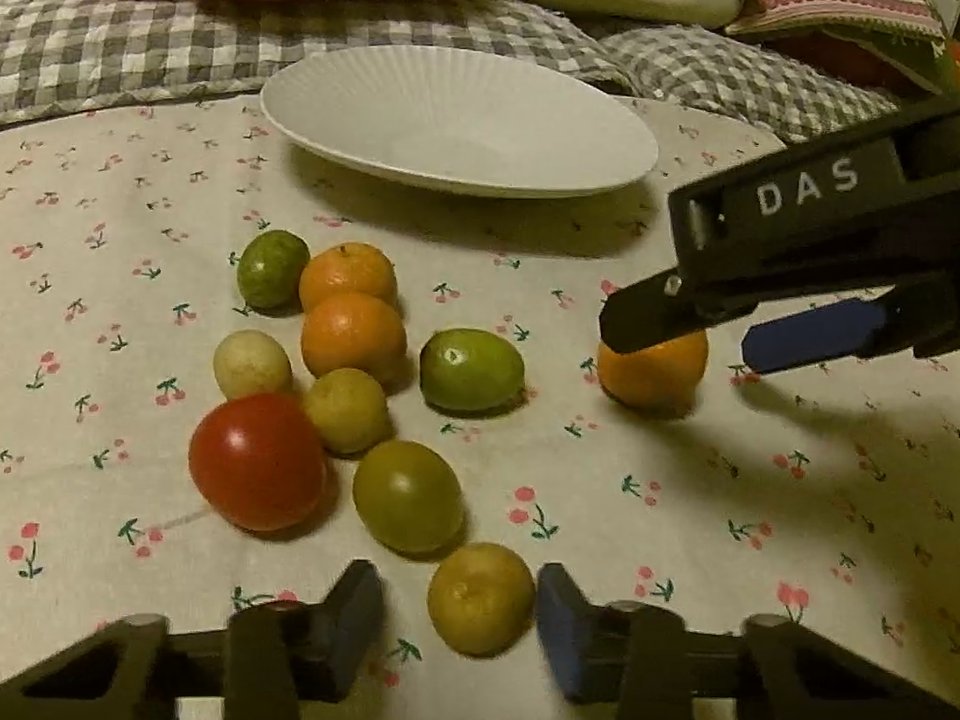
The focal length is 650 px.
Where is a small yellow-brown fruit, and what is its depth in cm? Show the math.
Location: (480, 598)
Edge pixels: (481, 543), (481, 658)
Span in the image = 658 − 543 = 115 px
Real span ≈ 2.9 cm
Depth = focal length × real span ÷ span in the image = 650 × 2.9 ÷ 115 = 16.4 cm
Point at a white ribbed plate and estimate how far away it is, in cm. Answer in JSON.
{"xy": [459, 126], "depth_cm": 37.0}
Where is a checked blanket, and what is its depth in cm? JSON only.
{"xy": [74, 47], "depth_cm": 32.8}
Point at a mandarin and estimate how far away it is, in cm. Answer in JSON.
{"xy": [655, 375], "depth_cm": 21.4}
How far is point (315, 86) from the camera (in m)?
0.333
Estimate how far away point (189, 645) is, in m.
0.096
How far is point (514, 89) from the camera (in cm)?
37.7
